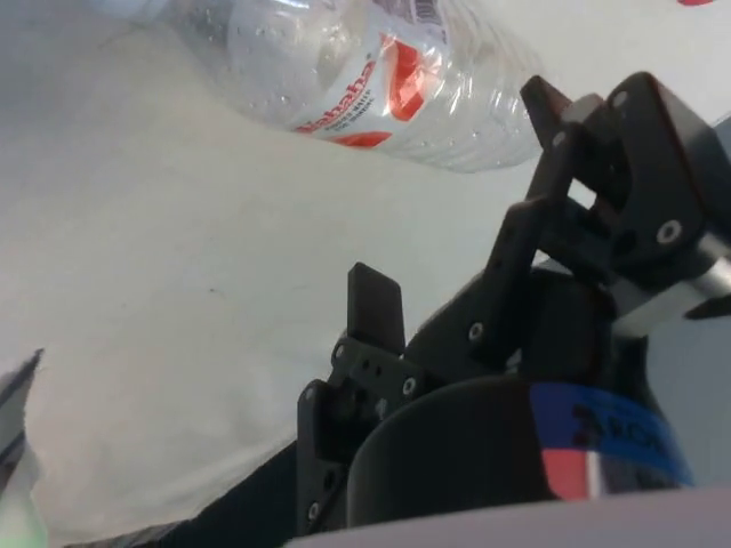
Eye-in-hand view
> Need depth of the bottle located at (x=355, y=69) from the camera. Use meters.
0.226m.
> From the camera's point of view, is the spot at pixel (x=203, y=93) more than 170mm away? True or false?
True.
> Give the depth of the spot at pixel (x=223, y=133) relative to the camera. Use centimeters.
31.8cm.
